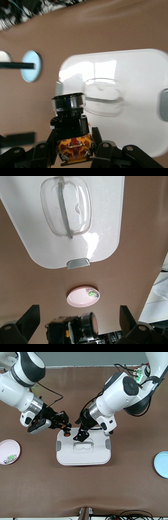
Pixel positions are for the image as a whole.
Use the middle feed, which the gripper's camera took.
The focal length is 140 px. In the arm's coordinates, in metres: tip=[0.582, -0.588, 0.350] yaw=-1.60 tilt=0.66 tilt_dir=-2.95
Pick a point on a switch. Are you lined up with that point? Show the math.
Switch: at (80, 328)
Spot straight below the gripper: (68, 232)
Offset right in the image ≈ -0.002 m
Offset up in the image ≈ -0.101 m
Image right, in the arm's axes = (cos(yaw), sin(yaw)) = (cos(-1.60), sin(-1.60)) = (-0.029, -1.000)
Image up, in the arm's axes = (-sin(yaw), cos(yaw)) = (1.000, -0.029)
Move = offset right * image right + offset up * image up = -0.002 * (-0.029, -1.000) + (-0.101) * (1.000, -0.029) = (-0.101, 0.005) m
Goal = tip + move = (0.582, -0.588) + (-0.101, 0.005) = (0.481, -0.583) m
Length of the move = sqrt((-0.101)^2 + 0.005^2) = 0.101 m
Lined up (within 0.02 m)? 0.101 >= 0.02, so no
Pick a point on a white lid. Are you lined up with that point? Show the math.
White lid: at (97, 218)
Spot straight below the gripper: (68, 232)
Offset right in the image ≈ 0.067 m
Offset up in the image ≈ 0.025 m
Image right, in the arm's axes = (cos(yaw), sin(yaw)) = (cos(-1.60), sin(-1.60)) = (-0.029, -1.000)
Image up, in the arm's axes = (-sin(yaw), cos(yaw)) = (1.000, -0.029)
Move = offset right * image right + offset up * image up = 0.067 * (-0.029, -1.000) + 0.025 * (1.000, -0.029) = (0.023, -0.068) m
Goal = tip + move = (0.582, -0.588) + (0.023, -0.068) = (0.605, -0.656) m
Length of the move = sqrt(0.023^2 + (-0.068)^2) = 0.072 m
Lined up (within 0.02 m)? 0.072 >= 0.02, so no
